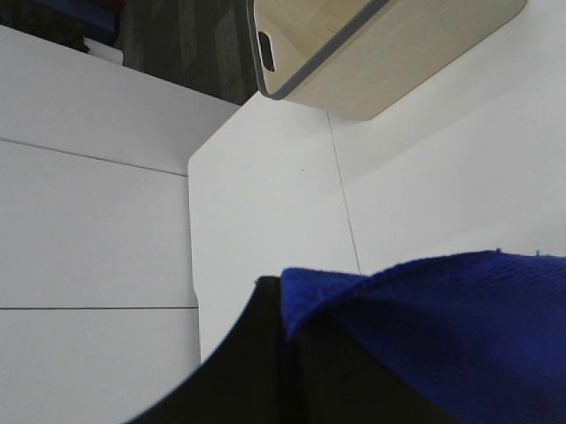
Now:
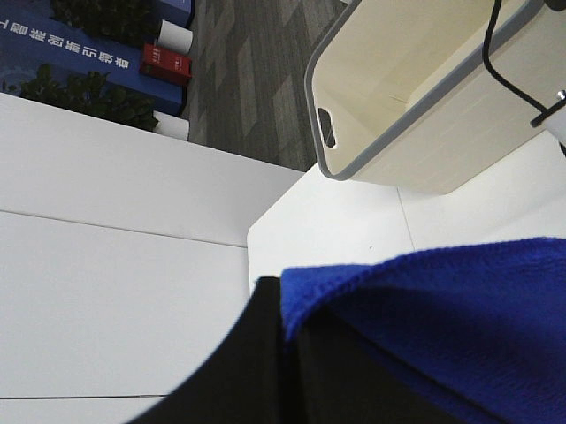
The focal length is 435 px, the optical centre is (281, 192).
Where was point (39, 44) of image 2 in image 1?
out of view
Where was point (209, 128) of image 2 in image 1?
[145, 60]
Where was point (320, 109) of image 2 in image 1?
[260, 33]
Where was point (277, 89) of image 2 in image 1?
[218, 22]
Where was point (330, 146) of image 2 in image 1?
[269, 69]
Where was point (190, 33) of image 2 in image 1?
out of view
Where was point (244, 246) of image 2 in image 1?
[185, 175]
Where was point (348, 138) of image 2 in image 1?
[284, 62]
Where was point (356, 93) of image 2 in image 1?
[295, 20]
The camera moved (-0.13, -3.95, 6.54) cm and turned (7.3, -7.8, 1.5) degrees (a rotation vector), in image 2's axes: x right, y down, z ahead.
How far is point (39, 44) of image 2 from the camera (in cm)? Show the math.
Same point in image 1: out of view, so can't triangulate
Depth ~ 451.9 cm
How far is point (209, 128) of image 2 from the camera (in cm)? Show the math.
Same point in image 1: (145, 60)
Lens distortion: small
Corrected for the turn = (145, 60) rotated by (-7.3, 7.8, -1.5) degrees = (208, 124)
Parallax in y = 124 - 128 = -4 px, too small to triangulate
Depth ~ 436.1 cm
